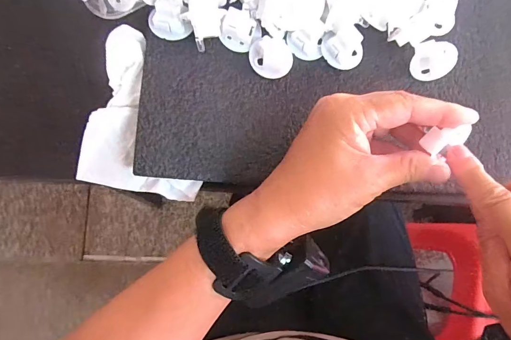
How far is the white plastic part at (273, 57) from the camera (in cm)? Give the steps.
Edges: (248, 57), (293, 57)
Real span: about 3.4 cm
Span in the image = 293 - 248 = 45 px
Focal length: about 350 px
Depth = focal length * real span / span in the image = 350 * 3.4 / 45 = 26.4 cm
